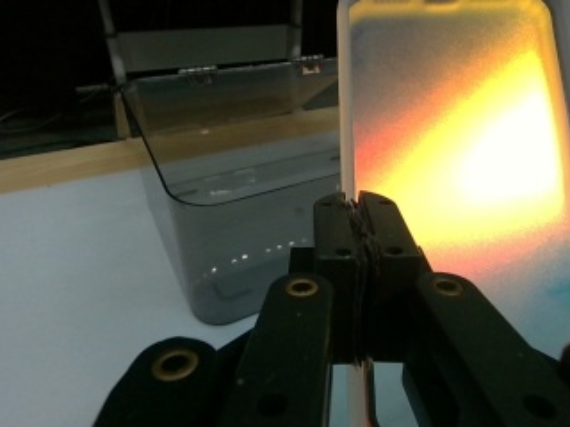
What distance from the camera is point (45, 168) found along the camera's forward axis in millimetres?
399

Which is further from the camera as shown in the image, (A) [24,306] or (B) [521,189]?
(A) [24,306]

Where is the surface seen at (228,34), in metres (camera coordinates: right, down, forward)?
(-0.238, -0.770, 1.683)

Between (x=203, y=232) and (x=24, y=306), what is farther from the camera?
(x=24, y=306)

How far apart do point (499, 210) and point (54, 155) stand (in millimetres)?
429

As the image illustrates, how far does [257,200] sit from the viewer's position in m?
0.195

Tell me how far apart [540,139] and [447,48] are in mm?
60

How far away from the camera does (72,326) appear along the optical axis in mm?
246

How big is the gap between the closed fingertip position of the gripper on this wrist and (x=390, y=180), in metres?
0.059

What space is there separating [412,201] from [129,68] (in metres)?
1.681

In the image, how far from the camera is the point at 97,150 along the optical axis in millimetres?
432

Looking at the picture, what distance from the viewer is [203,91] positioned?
0.328 meters

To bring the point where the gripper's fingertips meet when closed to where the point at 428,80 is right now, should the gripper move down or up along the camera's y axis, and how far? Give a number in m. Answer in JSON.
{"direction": "up", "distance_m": 0.068}

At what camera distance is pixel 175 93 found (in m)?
0.318

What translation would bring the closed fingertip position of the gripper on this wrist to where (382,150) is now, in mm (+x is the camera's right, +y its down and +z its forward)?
(23, -35, 52)

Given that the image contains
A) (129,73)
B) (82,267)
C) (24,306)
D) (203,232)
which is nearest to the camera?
(203,232)

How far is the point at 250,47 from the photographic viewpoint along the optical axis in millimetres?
1762

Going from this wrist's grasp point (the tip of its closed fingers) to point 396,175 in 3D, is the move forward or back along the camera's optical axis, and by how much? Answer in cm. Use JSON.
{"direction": "forward", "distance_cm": 4.9}

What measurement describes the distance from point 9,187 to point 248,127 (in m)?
0.227

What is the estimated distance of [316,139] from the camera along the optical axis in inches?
17.35

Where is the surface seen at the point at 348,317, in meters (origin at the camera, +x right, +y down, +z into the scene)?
(0.014, 0.022, 0.081)

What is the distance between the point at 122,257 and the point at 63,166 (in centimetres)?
16.6

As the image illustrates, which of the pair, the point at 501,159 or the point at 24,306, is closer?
the point at 501,159

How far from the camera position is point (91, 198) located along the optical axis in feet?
1.126

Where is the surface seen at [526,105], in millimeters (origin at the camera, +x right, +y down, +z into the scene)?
(108, -48, 164)

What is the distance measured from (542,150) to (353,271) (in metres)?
0.129

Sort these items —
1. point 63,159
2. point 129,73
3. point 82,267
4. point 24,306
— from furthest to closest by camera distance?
point 129,73 > point 63,159 > point 82,267 > point 24,306
